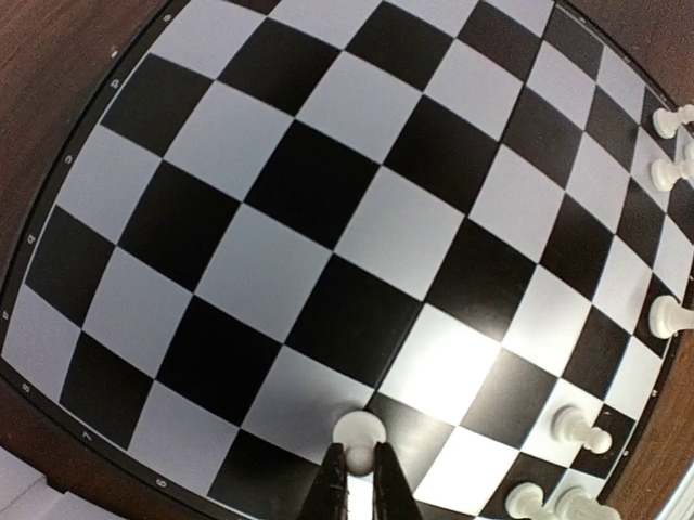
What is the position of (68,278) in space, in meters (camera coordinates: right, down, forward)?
(-0.097, 0.003, 0.097)

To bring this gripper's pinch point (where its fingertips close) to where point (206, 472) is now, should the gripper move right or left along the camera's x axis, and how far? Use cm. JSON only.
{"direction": "left", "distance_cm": 5.1}

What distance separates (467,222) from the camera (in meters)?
0.115

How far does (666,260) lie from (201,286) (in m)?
0.196

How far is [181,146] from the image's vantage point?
0.339 feet

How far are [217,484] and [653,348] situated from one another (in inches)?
7.47

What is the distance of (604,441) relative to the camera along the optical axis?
98mm

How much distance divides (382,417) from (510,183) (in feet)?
0.296

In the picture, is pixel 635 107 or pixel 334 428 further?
pixel 635 107

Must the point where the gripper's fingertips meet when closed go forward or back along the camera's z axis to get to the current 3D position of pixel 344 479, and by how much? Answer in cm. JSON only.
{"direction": "back", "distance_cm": 1.7}

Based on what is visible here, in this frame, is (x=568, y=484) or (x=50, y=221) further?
(x=568, y=484)

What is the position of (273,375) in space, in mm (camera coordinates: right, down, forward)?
(-25, 32, 106)

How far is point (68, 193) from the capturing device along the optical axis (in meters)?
0.097

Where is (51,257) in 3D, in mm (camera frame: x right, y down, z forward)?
(-106, -4, 96)

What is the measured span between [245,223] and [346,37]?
0.075 meters

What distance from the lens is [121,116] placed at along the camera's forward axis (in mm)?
100

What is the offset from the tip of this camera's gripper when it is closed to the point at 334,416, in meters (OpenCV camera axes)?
(-0.008, -0.007, 0.016)

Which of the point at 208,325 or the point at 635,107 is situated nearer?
the point at 208,325

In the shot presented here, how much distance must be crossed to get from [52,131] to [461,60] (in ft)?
0.555

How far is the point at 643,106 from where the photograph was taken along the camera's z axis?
0.132 m

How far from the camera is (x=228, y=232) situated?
10.5 cm

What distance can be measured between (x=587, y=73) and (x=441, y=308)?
0.128 m

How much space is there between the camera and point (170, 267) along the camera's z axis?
103 millimetres

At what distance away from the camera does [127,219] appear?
0.101 m

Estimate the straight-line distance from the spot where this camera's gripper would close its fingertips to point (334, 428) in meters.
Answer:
0.017
